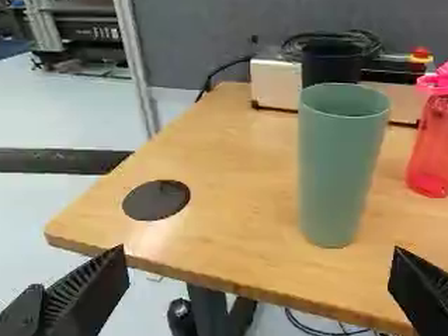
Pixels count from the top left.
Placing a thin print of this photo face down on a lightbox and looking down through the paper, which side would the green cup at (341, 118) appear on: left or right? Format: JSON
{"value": "left"}

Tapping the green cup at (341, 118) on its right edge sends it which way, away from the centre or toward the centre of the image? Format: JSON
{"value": "toward the centre"}

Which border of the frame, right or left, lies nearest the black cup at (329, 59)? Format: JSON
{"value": "right"}

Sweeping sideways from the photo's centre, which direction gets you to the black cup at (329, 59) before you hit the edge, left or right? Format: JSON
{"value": "right"}

